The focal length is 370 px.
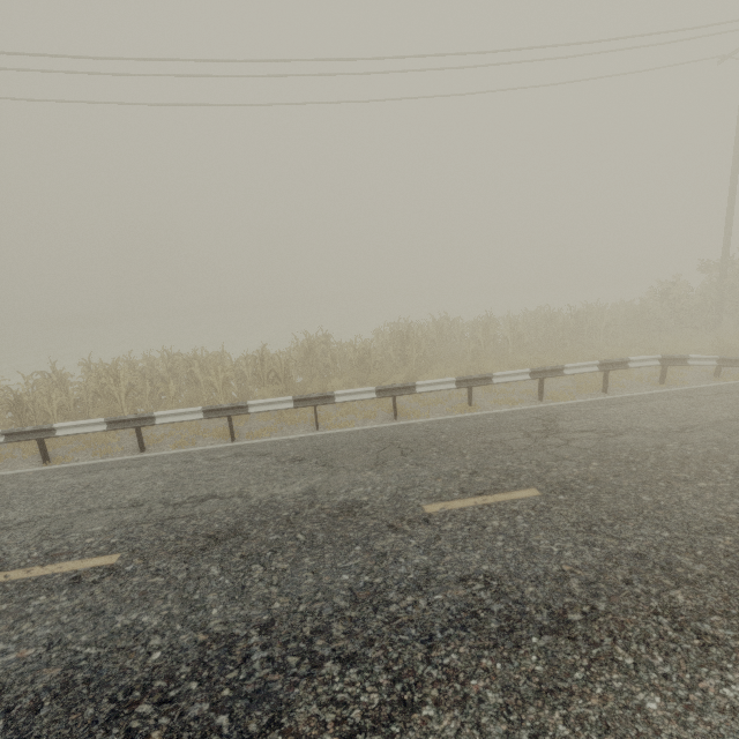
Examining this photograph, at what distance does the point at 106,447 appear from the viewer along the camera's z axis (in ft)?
29.9

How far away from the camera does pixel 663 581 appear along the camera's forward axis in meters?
3.89

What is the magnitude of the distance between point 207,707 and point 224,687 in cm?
17

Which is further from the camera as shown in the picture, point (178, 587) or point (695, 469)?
point (695, 469)

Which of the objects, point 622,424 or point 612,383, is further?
point 612,383

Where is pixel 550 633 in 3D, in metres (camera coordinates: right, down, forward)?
(1.68, 2.45, 3.44)

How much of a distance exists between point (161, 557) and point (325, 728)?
302 centimetres

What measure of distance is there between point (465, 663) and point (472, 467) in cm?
344

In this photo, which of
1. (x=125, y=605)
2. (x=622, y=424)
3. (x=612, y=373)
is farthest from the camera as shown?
(x=612, y=373)

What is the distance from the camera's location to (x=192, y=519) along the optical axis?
550 centimetres

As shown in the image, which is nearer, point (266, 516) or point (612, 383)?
point (266, 516)

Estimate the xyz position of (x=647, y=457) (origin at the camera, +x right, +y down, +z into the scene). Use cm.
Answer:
(473, 150, 629)

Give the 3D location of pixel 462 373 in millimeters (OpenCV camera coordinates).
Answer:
(3227, 140, 12828)

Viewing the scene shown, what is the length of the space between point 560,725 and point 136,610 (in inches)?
162

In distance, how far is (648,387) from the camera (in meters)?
10.6

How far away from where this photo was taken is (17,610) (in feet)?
13.4

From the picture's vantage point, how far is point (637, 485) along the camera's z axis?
5.53 meters

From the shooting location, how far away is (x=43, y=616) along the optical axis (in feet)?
13.1

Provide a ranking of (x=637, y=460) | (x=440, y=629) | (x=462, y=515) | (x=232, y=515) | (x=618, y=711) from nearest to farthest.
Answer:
(x=618, y=711) → (x=440, y=629) → (x=462, y=515) → (x=232, y=515) → (x=637, y=460)

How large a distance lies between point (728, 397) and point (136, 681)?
1219 cm

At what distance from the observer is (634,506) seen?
5.07 metres

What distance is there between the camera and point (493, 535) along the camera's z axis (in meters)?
4.71
